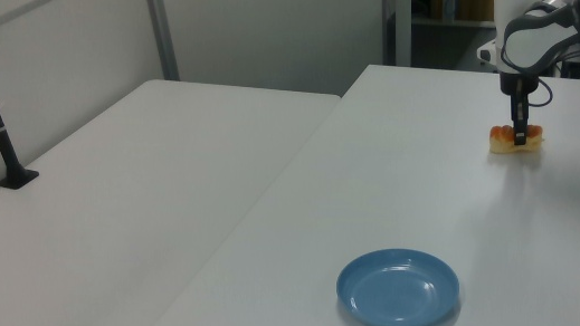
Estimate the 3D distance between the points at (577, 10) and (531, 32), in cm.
8.6
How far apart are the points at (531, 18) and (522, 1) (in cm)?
8.9
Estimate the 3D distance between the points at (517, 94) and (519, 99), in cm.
1.3
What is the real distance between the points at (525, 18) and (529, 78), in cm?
19.0
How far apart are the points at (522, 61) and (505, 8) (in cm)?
13.3
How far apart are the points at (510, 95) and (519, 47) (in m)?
0.205
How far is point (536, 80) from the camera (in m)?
1.360
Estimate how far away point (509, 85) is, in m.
1.358
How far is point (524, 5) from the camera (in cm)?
123.7
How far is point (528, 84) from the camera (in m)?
1.348
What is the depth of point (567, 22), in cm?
110.6
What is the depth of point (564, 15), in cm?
110.3
